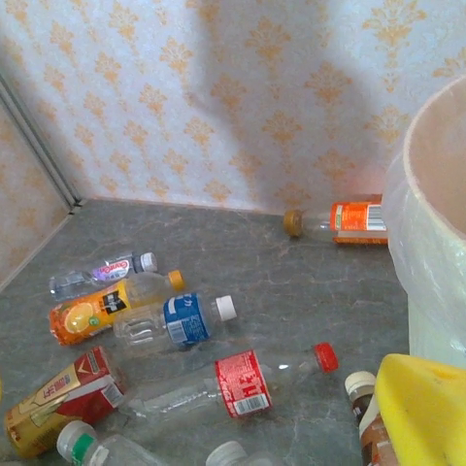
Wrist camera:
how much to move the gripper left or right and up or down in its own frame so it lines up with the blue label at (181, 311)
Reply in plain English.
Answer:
Shift 0.3 in to the left and 9.2 in down.
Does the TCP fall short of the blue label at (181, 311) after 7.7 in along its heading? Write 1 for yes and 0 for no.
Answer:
1
